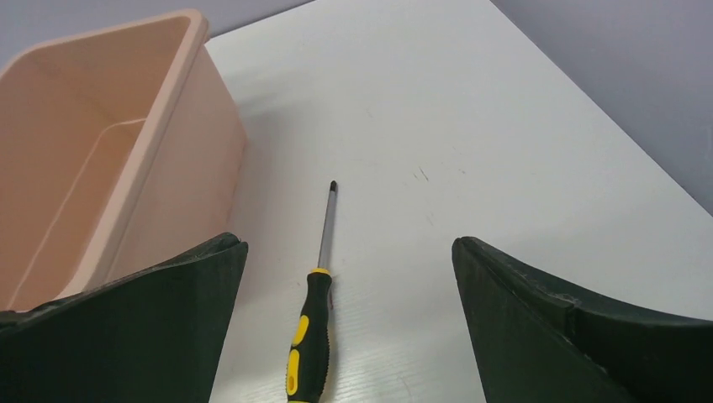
In this image, the depth of the spot at (618, 161) is roughly 0.308 m.
From the lens, the spot at (283, 170) is about 0.388 m away.
Comparing the spot at (675, 141) and the spot at (55, 290), the smaller distance from the camera belongs to the spot at (675, 141).
